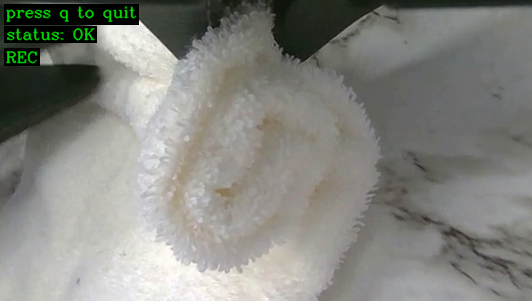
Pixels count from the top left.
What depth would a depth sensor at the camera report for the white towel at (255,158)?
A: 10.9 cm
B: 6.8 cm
A

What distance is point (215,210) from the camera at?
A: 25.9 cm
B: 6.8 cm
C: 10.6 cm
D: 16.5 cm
C

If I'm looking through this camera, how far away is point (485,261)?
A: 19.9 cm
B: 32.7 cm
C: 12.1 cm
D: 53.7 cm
C

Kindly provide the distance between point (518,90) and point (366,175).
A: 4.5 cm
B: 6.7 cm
A

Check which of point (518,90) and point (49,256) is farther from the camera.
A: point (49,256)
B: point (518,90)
A

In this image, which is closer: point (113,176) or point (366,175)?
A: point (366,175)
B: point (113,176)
A

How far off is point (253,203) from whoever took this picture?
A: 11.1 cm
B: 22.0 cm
A

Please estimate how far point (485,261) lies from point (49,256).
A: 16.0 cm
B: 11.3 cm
A

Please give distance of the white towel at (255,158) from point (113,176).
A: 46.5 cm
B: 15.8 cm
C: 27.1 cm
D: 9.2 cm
D

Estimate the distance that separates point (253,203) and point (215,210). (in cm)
1.0 cm

